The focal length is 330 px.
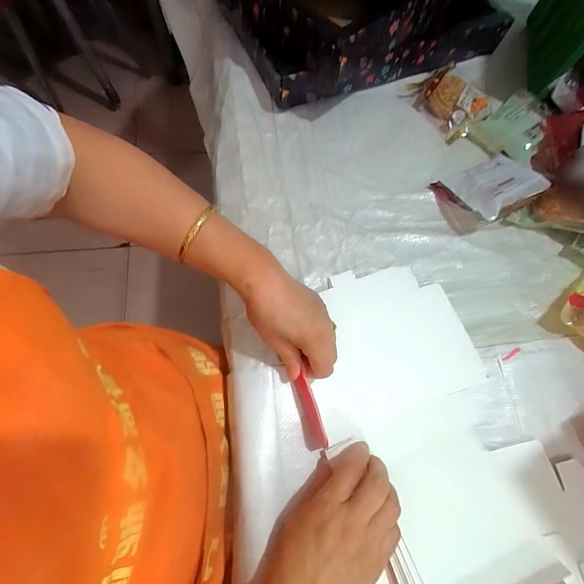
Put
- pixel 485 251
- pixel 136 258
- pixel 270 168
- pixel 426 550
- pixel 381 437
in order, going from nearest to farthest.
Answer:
1. pixel 426 550
2. pixel 381 437
3. pixel 485 251
4. pixel 270 168
5. pixel 136 258

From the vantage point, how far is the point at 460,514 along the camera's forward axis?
1.118 ft

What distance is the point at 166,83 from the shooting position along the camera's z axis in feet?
4.930

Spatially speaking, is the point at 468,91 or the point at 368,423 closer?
the point at 368,423

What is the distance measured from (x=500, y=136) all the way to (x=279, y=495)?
565 millimetres

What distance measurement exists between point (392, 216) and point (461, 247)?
102 millimetres

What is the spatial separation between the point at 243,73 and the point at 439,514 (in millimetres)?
693

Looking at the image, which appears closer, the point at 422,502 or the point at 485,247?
the point at 422,502

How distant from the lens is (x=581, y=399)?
0.386m

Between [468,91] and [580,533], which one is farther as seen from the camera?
[468,91]

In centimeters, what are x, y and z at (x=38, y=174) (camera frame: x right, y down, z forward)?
(-18.1, -8.4, 23.4)

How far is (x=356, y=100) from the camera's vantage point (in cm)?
54.5

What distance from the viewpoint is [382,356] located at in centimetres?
42.3

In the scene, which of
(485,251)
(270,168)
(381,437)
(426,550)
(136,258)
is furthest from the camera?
(136,258)

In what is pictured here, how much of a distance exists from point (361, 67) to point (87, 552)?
0.597 meters

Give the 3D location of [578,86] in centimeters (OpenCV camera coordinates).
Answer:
(40.9, -29.4, 46.9)

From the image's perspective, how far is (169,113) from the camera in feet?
5.335

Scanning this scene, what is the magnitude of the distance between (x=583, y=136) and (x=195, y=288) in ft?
2.062

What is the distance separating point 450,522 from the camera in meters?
0.339

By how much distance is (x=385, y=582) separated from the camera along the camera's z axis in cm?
33.2

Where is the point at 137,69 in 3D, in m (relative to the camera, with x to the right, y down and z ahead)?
(-0.729, -1.050, 1.555)

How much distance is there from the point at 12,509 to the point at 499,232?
545mm

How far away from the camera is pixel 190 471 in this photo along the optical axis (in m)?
0.301
